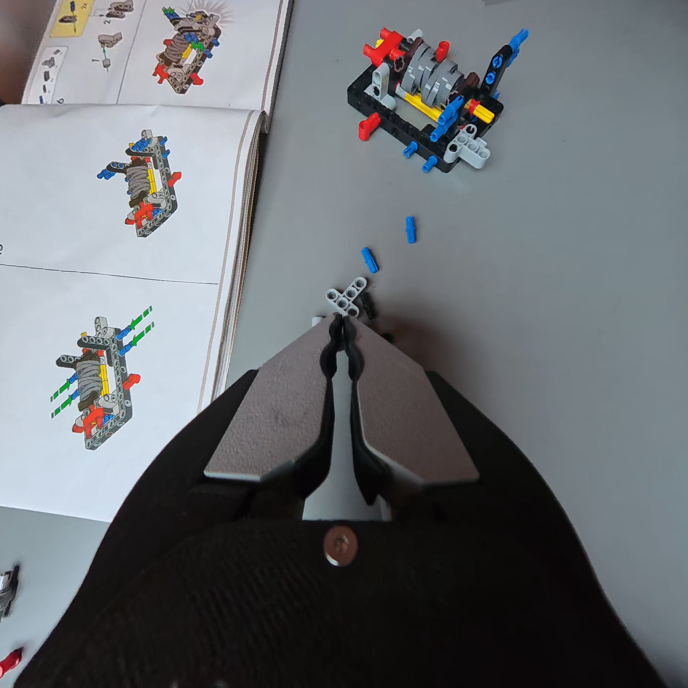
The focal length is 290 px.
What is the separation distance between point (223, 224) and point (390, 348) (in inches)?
5.53

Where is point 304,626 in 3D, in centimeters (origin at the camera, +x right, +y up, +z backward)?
(-0.6, -4.1, -4.1)

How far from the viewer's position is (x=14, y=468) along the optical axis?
16.8 centimetres

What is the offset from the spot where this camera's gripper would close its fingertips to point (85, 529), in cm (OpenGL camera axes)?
(-14.3, -11.8, -0.8)

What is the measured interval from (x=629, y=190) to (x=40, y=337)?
376mm

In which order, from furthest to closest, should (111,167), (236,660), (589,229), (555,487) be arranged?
(111,167), (589,229), (555,487), (236,660)

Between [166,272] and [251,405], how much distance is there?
0.476 ft

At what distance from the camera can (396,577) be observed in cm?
4.6

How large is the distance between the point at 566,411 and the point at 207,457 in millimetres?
176

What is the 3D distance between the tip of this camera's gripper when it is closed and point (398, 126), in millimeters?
133

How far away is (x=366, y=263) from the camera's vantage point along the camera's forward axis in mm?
176

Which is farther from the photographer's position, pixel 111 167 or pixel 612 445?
pixel 111 167

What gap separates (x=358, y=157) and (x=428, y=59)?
0.061 metres

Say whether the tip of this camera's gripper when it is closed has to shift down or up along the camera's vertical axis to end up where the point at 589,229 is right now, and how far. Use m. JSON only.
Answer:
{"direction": "up", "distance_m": 0.054}

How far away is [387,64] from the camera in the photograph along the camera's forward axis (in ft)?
0.569

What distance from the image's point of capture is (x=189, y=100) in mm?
208

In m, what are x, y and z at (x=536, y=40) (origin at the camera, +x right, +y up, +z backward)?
(0.134, 0.210, -0.200)

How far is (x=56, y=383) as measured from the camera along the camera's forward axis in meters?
0.175

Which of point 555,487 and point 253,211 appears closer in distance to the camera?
point 555,487

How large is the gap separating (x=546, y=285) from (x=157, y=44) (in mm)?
324

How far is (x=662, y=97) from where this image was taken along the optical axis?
0.186 meters

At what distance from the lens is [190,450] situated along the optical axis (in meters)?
0.070

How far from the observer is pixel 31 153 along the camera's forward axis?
19.5cm

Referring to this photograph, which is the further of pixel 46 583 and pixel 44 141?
pixel 44 141

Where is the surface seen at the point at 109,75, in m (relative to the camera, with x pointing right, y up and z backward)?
(-0.175, 0.200, -0.215)

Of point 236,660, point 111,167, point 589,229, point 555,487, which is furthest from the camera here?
point 111,167

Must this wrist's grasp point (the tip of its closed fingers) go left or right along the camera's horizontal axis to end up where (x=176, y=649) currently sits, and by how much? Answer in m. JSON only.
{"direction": "left", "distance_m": 0.023}
